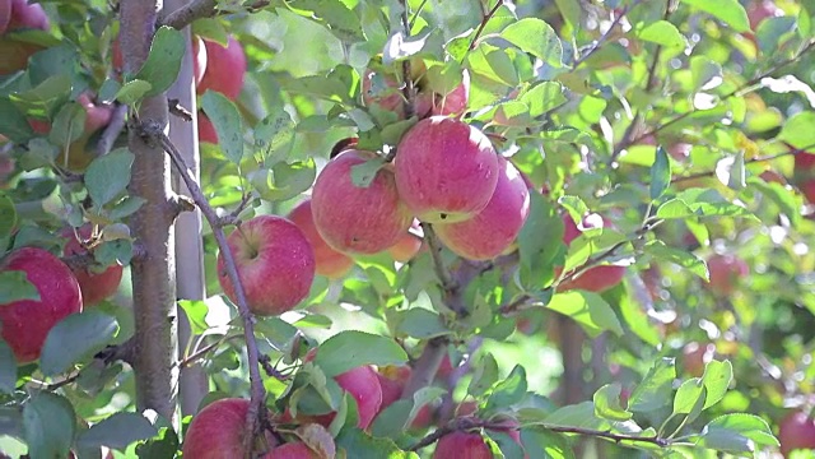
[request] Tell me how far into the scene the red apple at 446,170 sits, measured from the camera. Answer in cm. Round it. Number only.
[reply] 122
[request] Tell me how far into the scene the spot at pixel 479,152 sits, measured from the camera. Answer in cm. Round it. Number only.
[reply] 124
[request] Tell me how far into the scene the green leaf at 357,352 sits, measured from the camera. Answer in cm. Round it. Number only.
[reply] 117
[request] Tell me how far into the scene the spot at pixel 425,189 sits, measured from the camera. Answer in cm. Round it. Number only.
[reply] 123
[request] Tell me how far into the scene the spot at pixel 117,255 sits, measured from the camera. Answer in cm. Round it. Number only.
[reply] 121
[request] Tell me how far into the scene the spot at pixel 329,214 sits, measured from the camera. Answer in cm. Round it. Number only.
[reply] 130
